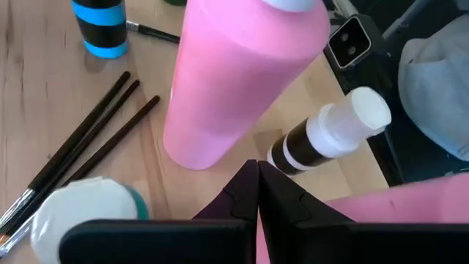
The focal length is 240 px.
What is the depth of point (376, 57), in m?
0.25
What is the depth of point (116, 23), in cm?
17.2
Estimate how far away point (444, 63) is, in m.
0.52
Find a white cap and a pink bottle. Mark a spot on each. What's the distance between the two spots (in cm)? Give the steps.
White cap: pixel (359, 116), depth ≈ 12.6 cm
Pink bottle: pixel (253, 40), depth ≈ 7.3 cm
Difference in the image plane ≈ 6.3 cm
Depth difference = 12.6 - 7.3 = 5.3 cm
Total distance = sqrt(difference in the image plane^2 + depth difference^2) = sqrt(6.3^2 + 5.3^2) = 8.2 cm
